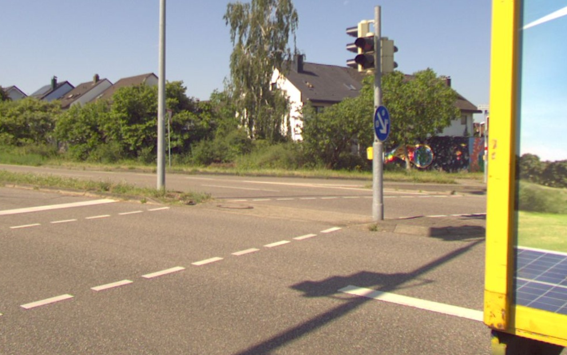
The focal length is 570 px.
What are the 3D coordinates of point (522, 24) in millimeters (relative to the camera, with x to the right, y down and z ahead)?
(794, -506, 2013)

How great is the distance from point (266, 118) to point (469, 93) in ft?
120

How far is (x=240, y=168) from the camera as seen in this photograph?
30.4 metres

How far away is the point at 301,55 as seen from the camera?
40520 mm

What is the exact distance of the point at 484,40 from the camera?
2.08 metres

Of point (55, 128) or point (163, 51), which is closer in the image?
point (163, 51)

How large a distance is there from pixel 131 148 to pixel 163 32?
69.7 feet

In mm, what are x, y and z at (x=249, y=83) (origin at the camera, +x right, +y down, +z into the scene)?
(-2398, -6250, 38590)

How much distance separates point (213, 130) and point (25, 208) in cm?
2568

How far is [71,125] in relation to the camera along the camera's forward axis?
36.0 metres

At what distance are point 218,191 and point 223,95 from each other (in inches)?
859

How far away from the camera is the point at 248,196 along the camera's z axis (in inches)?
581

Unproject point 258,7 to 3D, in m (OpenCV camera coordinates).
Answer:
(-1.73, -11.25, 38.14)

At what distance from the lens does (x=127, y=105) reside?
31921 millimetres

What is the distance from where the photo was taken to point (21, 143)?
41054 mm

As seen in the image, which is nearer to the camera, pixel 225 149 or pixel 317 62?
pixel 317 62

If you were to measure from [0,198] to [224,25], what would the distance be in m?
29.3

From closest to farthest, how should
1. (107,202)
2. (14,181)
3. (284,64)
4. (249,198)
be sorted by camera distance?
(107,202) < (249,198) < (14,181) < (284,64)

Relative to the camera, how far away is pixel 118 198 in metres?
12.0

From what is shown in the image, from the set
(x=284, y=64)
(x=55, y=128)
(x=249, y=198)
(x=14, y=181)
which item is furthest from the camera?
(x=55, y=128)

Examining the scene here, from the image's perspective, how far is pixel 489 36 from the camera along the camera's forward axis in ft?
6.79

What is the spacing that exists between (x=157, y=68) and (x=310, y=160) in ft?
60.0

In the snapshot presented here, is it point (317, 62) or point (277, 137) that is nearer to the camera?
point (317, 62)
